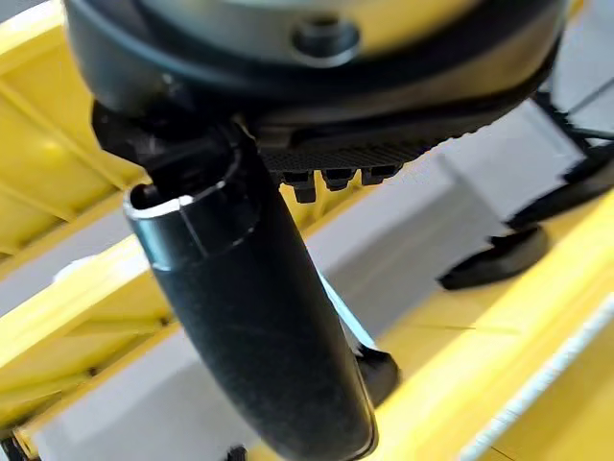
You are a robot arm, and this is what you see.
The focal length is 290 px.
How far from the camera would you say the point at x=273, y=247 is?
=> 5.9 cm.
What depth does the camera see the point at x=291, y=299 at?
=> 6.1 cm.
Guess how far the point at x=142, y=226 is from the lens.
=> 5.4 cm.
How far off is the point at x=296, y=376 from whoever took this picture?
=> 6.6 cm.
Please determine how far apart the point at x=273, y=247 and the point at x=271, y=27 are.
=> 3.7 cm.
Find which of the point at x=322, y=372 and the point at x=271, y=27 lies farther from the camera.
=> The point at x=322, y=372.
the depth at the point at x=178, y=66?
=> 4.5 cm.
